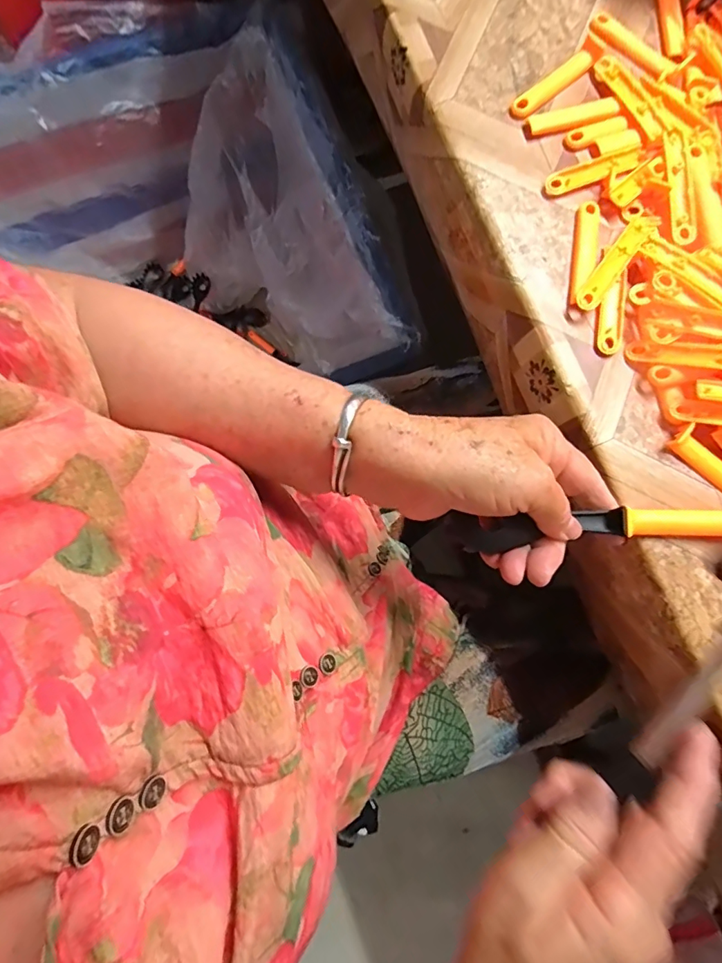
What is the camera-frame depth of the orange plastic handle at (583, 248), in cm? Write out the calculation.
Edges: (585, 202), (576, 308)
True size parallel to the image plane ≈ 6.9 cm
Apparent size = √((585 − 576)² + (308 − 202)²) = 106 px
Focal length ≈ 470 px
Depth = focal length × true size ÷ apparent size = 470 × 6.9 ÷ 106 = 30.6 cm
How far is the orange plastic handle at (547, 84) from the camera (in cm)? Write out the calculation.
Edges: (510, 116), (592, 56)
True size parallel to the image plane ≈ 7.1 cm
Apparent size = √((592 − 510)² + (116 − 56)²) = 102 px
Depth = focal length × true size ÷ apparent size = 470 × 7.1 ÷ 102 = 32.7 cm
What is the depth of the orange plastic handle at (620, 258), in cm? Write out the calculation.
Edges: (647, 217), (580, 309)
True size parallel to the image plane ≈ 7.3 cm
Apparent size = √((647 − 580)² + (309 − 217)²) = 114 px
Depth = focal length × true size ÷ apparent size = 470 × 7.3 ÷ 114 = 30.1 cm
